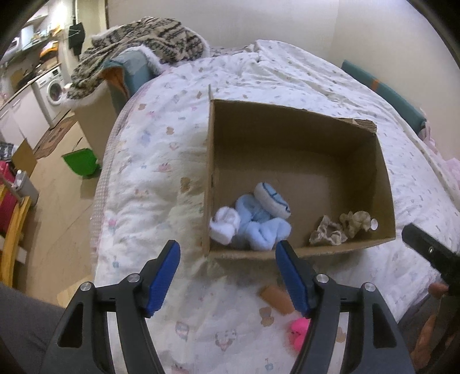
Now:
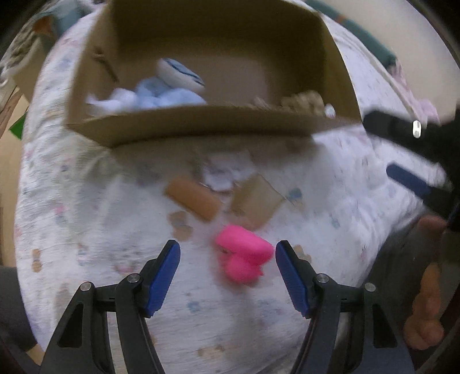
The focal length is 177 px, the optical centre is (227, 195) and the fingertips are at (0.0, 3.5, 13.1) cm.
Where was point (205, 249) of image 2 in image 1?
[280, 331]
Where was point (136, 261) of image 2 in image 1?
[233, 339]
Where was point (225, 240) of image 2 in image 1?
[296, 327]
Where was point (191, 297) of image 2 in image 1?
[268, 360]
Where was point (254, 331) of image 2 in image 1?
out of view
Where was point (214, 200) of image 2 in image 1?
[291, 301]
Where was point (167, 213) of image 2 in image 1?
[258, 308]
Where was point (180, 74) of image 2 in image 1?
[276, 203]
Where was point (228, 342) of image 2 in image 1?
out of view
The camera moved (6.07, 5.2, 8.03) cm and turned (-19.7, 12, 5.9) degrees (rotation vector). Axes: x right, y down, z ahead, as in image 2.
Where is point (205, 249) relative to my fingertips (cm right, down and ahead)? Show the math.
Same point in image 1: (280, 331)
Lens distortion: too large to triangulate
Estimated depth ≈ 15.2 cm
Right of the camera ≈ -2.0 cm
Down from the camera ≈ 4.8 cm
Offset = (right, down, depth) - fingertips = (-2.0, 4.8, 15.2) - (0.0, 3.5, 13.1) = (-2.0, 1.3, 2.1) cm
Would closing now pinch that exact spot? no
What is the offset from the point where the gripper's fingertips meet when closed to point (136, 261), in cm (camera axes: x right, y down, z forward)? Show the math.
Same point in image 1: (233, 339)
Lens distortion: too large to triangulate
Estimated depth ≈ 13.4 cm
Right of the camera ≈ -8.0 cm
Down from the camera ≈ 5.8 cm
Offset = (right, down, depth) - fingertips = (-8.0, 5.8, 13.4) - (0.0, 3.5, 13.1) = (-8.0, 2.3, 0.3) cm
Would closing now pinch that exact spot? no
